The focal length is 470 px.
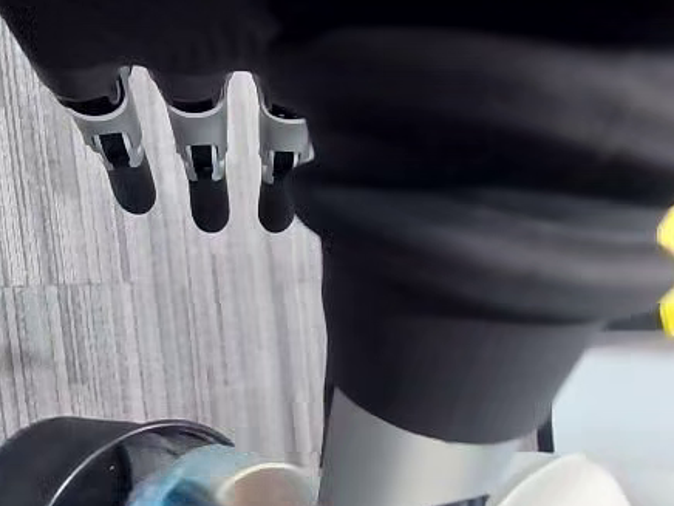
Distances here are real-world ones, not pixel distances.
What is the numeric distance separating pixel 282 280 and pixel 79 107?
69.2cm

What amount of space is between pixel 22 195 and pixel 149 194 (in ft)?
1.461

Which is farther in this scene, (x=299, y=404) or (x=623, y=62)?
(x=299, y=404)

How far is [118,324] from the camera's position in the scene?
1.872 ft

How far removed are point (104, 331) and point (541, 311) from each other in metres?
0.598

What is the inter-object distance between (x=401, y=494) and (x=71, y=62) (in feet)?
0.293

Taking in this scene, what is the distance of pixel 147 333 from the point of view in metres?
0.599

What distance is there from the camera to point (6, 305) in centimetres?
48.3

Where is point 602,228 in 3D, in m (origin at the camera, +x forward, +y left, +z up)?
(0.056, -0.030, 0.003)

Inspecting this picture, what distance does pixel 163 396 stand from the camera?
1.981ft

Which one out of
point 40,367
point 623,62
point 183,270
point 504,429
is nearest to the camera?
point 623,62

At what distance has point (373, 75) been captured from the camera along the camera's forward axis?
0.165 ft

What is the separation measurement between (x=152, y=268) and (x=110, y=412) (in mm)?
194

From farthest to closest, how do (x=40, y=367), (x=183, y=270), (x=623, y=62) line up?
(x=183, y=270) > (x=40, y=367) > (x=623, y=62)

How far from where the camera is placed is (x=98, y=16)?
2.49 inches

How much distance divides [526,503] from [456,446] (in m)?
0.691

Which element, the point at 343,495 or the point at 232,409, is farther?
the point at 232,409

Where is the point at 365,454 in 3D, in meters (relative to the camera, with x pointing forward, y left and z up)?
(0.075, -0.005, -0.033)

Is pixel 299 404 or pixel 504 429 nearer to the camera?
pixel 504 429

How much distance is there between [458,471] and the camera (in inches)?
2.90

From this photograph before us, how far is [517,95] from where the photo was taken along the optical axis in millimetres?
48

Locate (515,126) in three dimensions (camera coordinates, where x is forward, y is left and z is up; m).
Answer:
(0.048, -0.017, 0.012)

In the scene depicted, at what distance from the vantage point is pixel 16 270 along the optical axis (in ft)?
1.624
